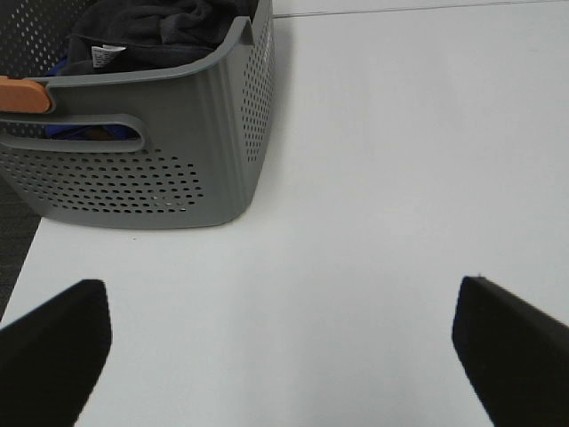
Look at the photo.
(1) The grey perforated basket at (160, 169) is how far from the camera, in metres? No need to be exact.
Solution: About 0.36 m.
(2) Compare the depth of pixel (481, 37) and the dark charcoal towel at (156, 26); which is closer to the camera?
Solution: The dark charcoal towel at (156, 26), by the look of it.
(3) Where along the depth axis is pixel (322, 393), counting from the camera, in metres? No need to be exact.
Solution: It's 0.34 m away.
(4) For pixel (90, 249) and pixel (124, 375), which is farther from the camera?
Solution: Pixel (90, 249) is the farther one.
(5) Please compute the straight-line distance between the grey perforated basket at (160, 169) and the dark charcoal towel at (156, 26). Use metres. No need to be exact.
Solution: About 0.23 m.
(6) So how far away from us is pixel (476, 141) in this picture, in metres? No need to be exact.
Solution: 0.50 m, roughly.
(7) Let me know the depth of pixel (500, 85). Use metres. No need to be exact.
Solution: Somewhere near 0.55 m.
